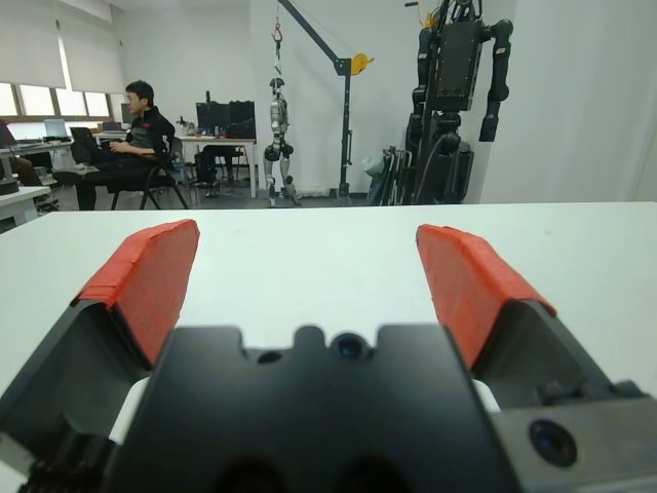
The distance between the lens and the point at <315, 310> is 0.31 m.
In camera coordinates, the point at <229, 152> has a depth of 3.63 m.
Between the point at <229, 152> and the point at <582, 54>, the distance is 3.19 m.
Measured from the camera, the point at <228, 252> is 0.47 m away.
Taking depth into account, the point at <533, 157> and the point at <619, 169> are 0.59 m apart.
